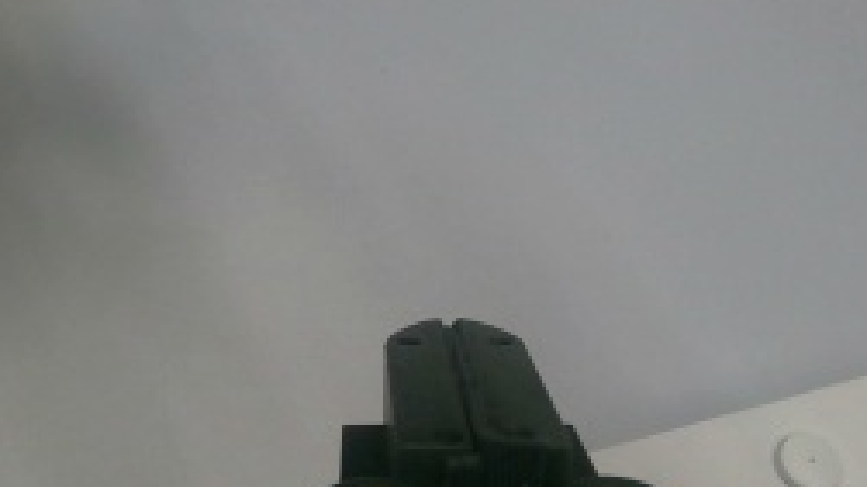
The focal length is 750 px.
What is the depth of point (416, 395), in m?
0.085
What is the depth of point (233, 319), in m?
0.237
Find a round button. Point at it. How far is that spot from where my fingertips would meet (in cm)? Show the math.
Where the fingertips would meet: pixel (424, 378), depth ≈ 11.2 cm
Round button: pixel (810, 468), depth ≈ 17.6 cm
Ahead = object depth − fingertip depth = 17.6 − 11.2 = 6.4 cm
Right of the fingertips ≈ 9.6 cm
Down from the fingertips ≈ 2.5 cm
Distance = √(ahead² + right² + down²) = √(6.4² + 9.6² + 2.5²) = 11.8 cm
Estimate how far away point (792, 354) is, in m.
0.228
